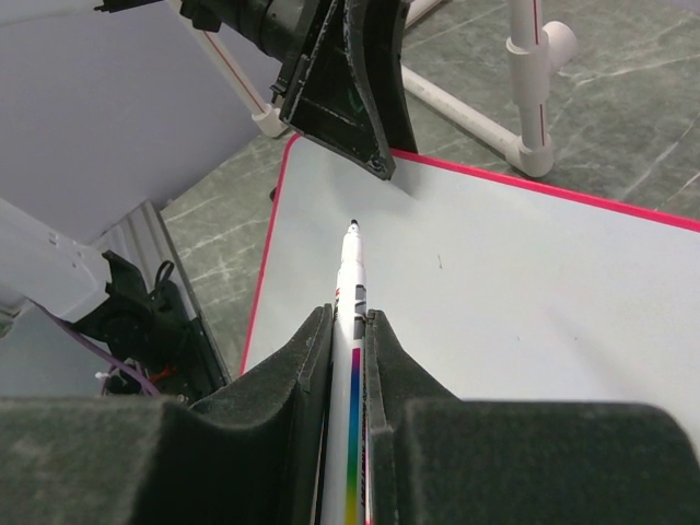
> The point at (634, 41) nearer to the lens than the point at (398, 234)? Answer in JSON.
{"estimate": false}
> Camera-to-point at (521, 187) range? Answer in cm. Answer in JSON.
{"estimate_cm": 30.2}
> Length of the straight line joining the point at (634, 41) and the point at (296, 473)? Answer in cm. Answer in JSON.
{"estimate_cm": 67.6}
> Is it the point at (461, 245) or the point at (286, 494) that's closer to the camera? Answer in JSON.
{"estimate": "point at (286, 494)"}
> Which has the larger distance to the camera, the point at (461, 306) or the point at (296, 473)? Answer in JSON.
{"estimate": "point at (461, 306)"}
